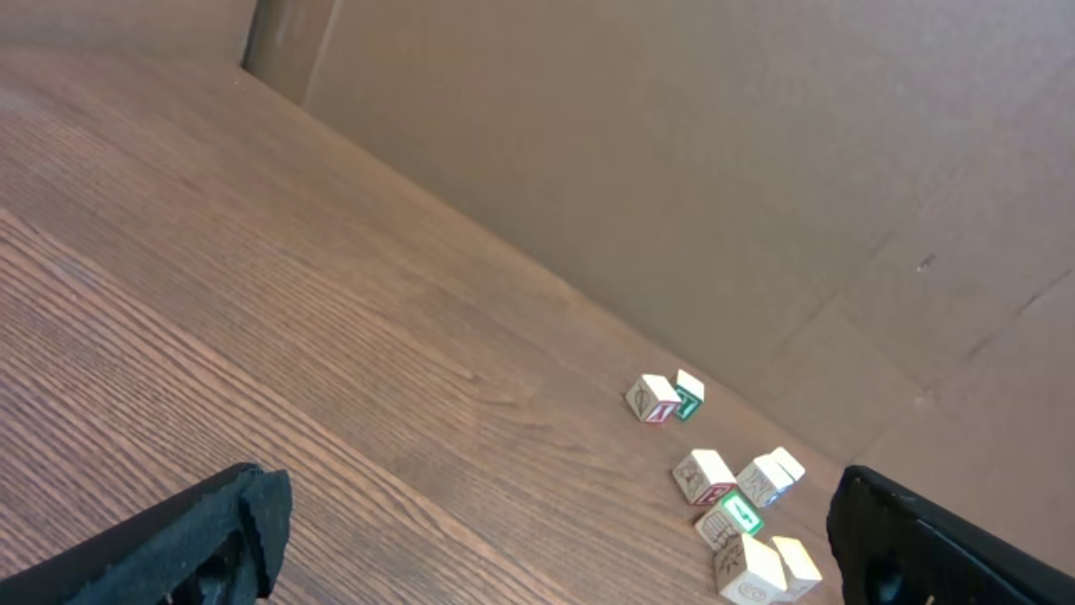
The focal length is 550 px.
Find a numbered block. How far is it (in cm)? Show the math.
Position in the image: (650, 397)
Opposite edges: (637, 383), (669, 415)
Span in the image = sqrt((669 - 637)**2 + (415 - 383)**2) = 45 px
True span ~ 3.9 cm
Distance = focal length * true span / span in the image = 550 * 3.9 / 45 = 47.7 cm
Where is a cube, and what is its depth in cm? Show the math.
Position in the image: (702, 476)
Opposite edges: (684, 492), (722, 462)
Span in the image = sqrt((722 - 684)**2 + (492 - 462)**2) = 48 px
True span ~ 3.8 cm
Distance = focal length * true span / span in the image = 550 * 3.8 / 48 = 43.5 cm
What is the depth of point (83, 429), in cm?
23.7
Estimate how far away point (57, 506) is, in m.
0.210
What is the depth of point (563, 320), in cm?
55.7
